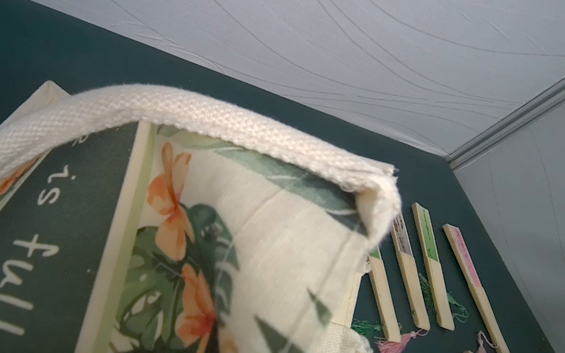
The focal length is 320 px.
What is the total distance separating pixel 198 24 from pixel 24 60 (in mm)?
251

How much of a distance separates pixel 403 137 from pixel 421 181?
0.374 feet

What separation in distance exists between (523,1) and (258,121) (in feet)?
2.167

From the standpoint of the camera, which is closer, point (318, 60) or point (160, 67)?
point (160, 67)

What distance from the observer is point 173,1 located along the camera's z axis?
444mm

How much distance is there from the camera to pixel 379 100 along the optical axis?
27.12 inches

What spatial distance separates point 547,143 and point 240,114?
889mm

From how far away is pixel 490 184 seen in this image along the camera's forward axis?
842 millimetres

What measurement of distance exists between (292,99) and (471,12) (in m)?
0.318

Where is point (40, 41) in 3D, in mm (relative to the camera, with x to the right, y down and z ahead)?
(-321, -168, 364)

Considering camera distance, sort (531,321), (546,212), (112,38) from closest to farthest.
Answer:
(112,38) → (531,321) → (546,212)

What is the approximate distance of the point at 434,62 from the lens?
2.083 ft

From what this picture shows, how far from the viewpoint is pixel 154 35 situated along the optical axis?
0.477m

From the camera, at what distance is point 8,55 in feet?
1.076

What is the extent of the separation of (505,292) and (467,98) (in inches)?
14.28

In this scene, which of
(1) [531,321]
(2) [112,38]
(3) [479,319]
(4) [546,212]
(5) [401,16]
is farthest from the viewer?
(4) [546,212]

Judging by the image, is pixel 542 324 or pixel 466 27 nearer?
pixel 466 27

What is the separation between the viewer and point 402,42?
584 mm

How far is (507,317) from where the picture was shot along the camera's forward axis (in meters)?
0.643

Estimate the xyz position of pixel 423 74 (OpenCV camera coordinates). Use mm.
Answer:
(263, -187, 653)

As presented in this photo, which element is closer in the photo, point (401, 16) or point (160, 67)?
point (160, 67)

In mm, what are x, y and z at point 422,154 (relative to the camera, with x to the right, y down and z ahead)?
(325, -51, 821)

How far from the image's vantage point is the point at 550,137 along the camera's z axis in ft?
2.545
